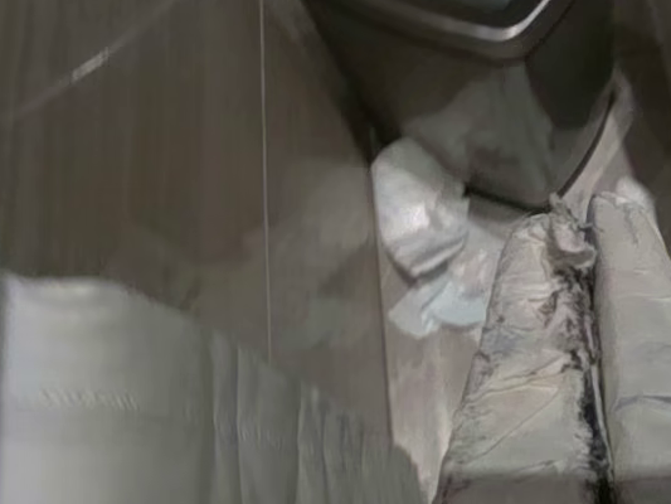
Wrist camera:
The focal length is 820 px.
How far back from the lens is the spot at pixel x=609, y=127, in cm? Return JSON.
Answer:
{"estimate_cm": 82.1}
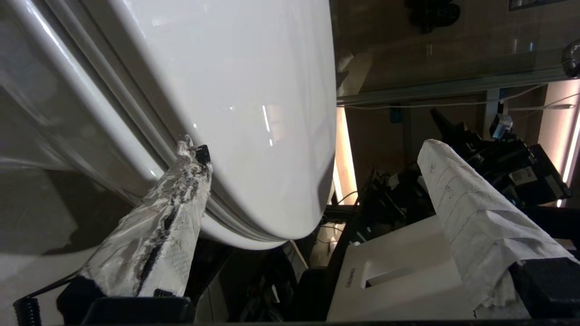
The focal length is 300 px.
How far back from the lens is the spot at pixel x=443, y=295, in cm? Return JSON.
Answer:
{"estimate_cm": 33.2}
